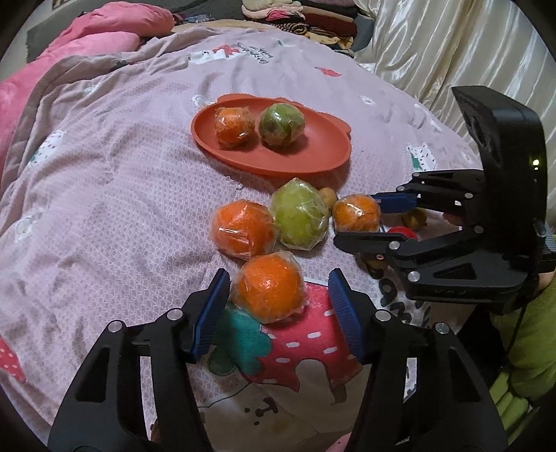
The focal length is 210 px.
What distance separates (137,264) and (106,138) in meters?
0.16

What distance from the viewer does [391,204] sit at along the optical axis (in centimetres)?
16.0

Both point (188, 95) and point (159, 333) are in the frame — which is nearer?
point (159, 333)

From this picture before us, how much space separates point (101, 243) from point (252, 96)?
22.2 cm

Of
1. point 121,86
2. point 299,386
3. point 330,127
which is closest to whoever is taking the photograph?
point 299,386

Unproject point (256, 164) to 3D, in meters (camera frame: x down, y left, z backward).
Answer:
(-0.053, 0.019, -0.188)

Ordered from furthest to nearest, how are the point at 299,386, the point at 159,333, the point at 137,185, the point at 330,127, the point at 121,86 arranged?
1. the point at 121,86
2. the point at 330,127
3. the point at 137,185
4. the point at 299,386
5. the point at 159,333

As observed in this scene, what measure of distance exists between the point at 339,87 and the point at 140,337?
1.367 ft

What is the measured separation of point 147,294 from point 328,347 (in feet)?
0.38

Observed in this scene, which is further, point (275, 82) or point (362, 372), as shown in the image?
point (275, 82)

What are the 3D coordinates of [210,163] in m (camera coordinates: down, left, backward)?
(-0.050, 0.057, -0.170)

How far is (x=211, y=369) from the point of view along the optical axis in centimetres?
9.5

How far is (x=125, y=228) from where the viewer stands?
120 mm

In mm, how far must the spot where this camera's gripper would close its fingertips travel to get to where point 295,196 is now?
55

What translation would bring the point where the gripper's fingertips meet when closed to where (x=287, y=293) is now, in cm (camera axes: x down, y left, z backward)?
(0.1, -0.5, 2.6)

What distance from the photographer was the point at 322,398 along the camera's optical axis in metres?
0.10

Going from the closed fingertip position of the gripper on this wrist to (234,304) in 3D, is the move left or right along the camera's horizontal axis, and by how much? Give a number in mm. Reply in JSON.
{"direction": "left", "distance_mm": 26}

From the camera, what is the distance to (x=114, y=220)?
0.12 meters

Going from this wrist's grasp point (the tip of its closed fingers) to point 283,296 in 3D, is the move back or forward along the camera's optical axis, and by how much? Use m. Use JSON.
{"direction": "back", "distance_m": 0.028}

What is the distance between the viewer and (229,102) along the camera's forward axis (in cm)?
21.4

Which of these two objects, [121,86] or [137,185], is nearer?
[137,185]

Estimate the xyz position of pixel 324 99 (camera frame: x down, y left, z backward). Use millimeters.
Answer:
(-181, -68, -274)

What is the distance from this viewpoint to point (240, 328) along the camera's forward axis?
110 millimetres

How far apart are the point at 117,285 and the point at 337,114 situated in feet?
0.97

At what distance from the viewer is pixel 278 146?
200 millimetres

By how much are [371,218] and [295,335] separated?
9.7cm

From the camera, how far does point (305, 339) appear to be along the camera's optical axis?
119 millimetres
